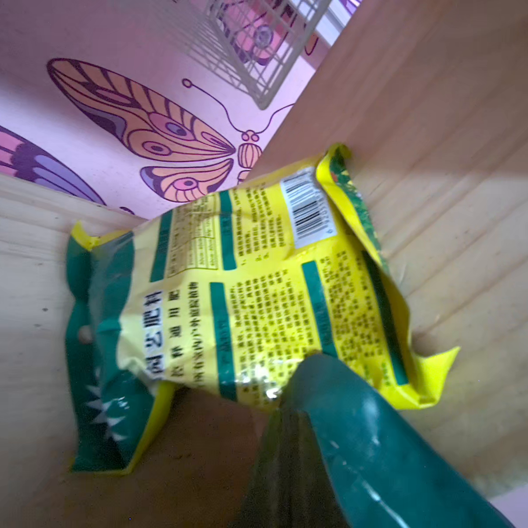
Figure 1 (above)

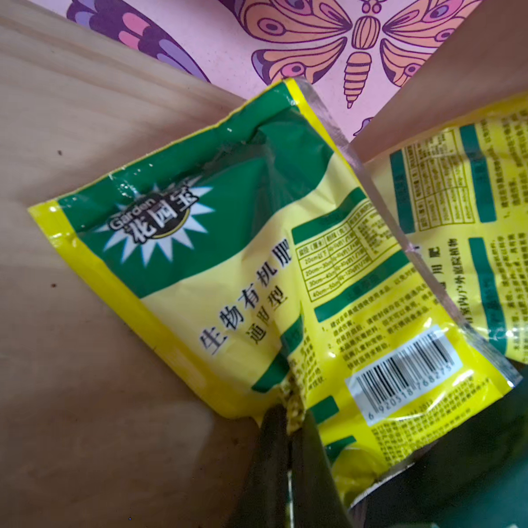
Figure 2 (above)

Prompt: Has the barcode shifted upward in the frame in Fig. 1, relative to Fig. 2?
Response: yes

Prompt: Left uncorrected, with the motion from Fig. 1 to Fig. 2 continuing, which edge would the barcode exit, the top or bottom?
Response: bottom

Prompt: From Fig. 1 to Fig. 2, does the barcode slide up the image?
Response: no

